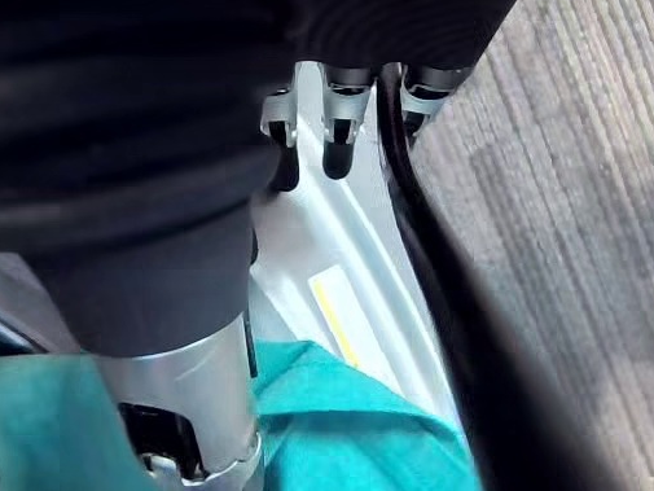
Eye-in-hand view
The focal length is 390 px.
[INFO] the surface at column 93, row 184 camera depth: 2 inches.
[INFO] closer to viewer the surface at column 57, row 270 vs the surface at column 484, row 122: The surface at column 57, row 270.
[INFO] dist the surface at column 93, row 184 to the surface at column 188, row 365: 1 inch.
[INFO] the surface at column 188, row 365 z distance from camera: 2 inches.
